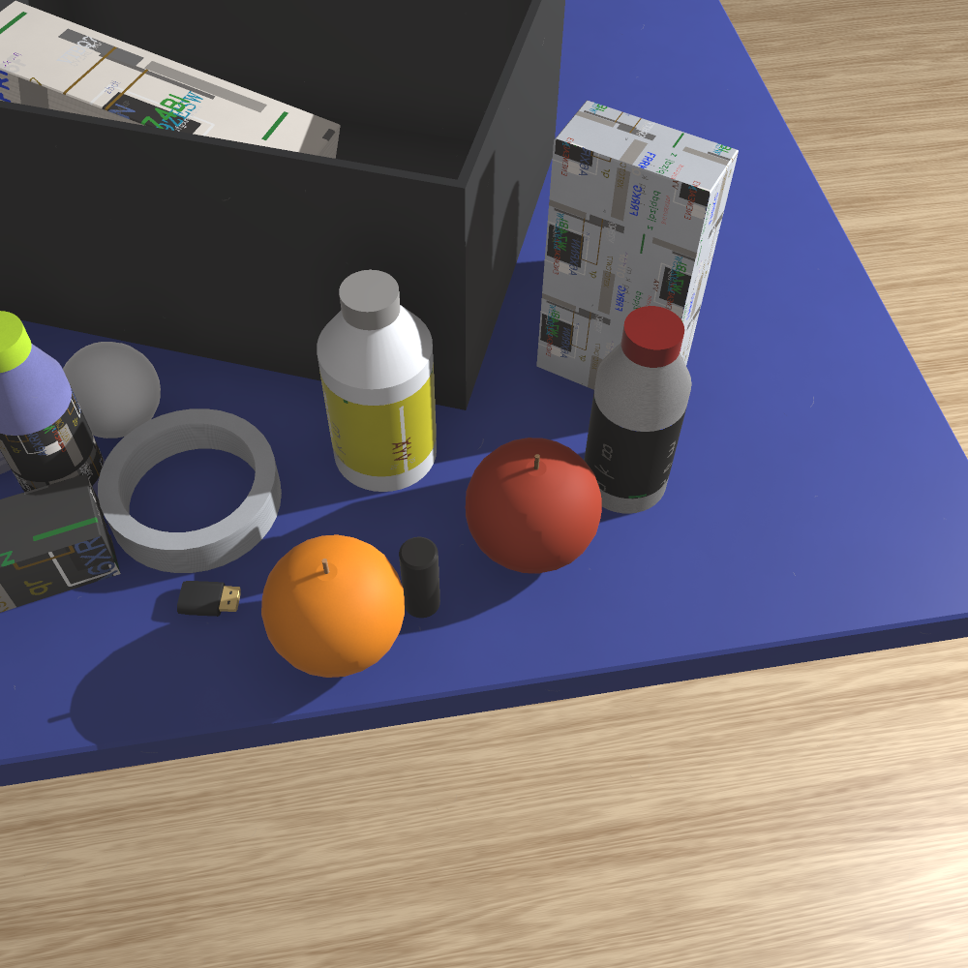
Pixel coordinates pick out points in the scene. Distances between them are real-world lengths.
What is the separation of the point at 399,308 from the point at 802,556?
264mm

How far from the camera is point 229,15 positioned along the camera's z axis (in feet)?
2.563

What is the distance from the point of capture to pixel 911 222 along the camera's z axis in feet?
6.476

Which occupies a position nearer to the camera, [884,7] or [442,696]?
[442,696]

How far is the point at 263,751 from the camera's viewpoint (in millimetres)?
1368

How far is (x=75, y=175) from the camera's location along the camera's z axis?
1.928 feet

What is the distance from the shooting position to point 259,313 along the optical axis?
0.641 m

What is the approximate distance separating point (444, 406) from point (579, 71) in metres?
0.370

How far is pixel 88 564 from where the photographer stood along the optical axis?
1.891 feet

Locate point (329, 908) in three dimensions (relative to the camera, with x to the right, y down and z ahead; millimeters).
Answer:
(-180, 496, 1257)

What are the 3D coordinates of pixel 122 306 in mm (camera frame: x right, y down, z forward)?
(-224, -110, 668)

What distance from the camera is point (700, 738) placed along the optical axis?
138.5 centimetres

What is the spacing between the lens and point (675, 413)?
0.556 metres

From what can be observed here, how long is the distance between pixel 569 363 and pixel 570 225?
0.107 meters

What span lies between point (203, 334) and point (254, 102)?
14.7 centimetres

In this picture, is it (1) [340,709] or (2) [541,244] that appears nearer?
(1) [340,709]

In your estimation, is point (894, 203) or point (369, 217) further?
point (894, 203)
